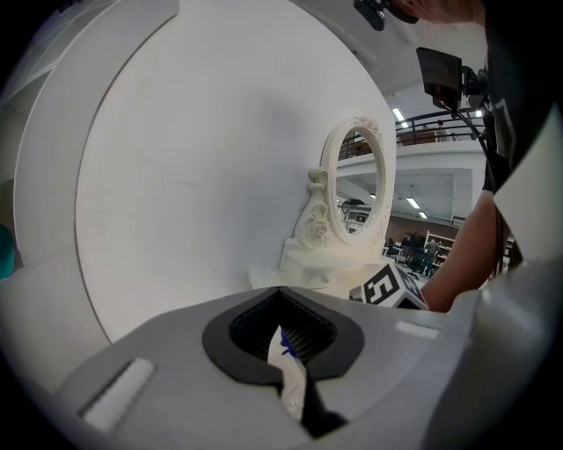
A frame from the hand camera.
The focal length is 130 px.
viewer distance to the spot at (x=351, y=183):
3.907 metres
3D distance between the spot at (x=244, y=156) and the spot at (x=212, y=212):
0.206 metres
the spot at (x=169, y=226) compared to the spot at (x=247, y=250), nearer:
the spot at (x=169, y=226)
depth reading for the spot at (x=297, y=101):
0.419 metres
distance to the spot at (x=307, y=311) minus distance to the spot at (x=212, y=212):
-0.313 metres
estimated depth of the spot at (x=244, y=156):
0.393 metres
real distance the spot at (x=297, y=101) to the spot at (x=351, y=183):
4.251 metres
